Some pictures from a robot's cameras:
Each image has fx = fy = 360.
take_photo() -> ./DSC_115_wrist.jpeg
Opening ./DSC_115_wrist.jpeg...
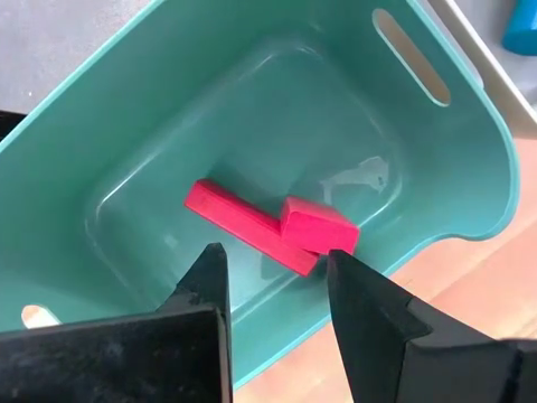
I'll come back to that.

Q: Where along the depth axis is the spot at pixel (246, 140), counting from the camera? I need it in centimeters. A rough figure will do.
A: 21 centimeters
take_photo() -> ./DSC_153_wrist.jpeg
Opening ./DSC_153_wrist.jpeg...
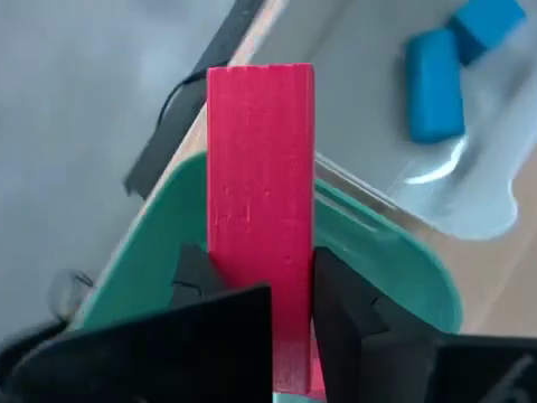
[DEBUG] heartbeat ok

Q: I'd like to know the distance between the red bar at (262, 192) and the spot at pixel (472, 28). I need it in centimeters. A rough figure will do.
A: 19 centimeters
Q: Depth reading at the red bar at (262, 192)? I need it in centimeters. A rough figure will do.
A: 9 centimeters
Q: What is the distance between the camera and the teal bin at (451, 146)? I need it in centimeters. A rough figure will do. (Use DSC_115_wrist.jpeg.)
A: 16 centimeters
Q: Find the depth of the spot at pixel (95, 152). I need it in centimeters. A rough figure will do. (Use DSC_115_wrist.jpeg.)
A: 19 centimeters
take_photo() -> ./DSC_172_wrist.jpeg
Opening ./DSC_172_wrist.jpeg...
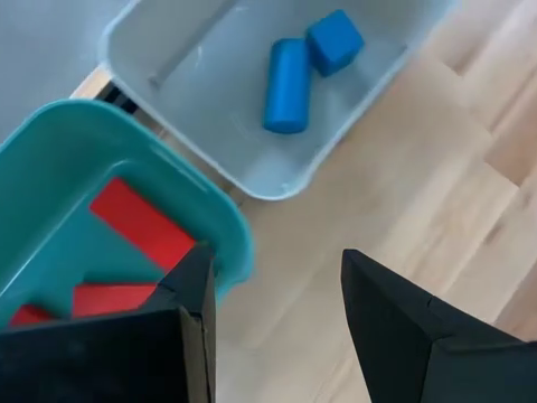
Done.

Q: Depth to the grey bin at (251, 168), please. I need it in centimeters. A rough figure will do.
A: 27 centimeters
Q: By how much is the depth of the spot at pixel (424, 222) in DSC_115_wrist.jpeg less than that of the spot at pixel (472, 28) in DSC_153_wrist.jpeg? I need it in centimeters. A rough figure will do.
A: 3 centimeters
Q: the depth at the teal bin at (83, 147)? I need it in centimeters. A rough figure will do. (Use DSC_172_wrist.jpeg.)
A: 24 centimeters
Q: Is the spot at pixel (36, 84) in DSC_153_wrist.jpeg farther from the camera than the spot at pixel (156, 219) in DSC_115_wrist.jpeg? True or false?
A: true
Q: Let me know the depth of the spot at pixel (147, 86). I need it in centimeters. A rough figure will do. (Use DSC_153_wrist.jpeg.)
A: 95 centimeters
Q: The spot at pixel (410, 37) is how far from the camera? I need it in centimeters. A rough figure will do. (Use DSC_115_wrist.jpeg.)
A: 14 centimeters
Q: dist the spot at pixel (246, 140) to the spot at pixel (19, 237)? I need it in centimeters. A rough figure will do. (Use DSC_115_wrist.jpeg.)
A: 12 centimeters
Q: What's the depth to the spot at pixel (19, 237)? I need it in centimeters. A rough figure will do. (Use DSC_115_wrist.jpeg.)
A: 17 centimeters
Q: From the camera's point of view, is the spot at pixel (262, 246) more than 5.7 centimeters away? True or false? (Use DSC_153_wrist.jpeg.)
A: true
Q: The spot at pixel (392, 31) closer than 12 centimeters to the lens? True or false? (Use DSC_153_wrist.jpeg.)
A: false
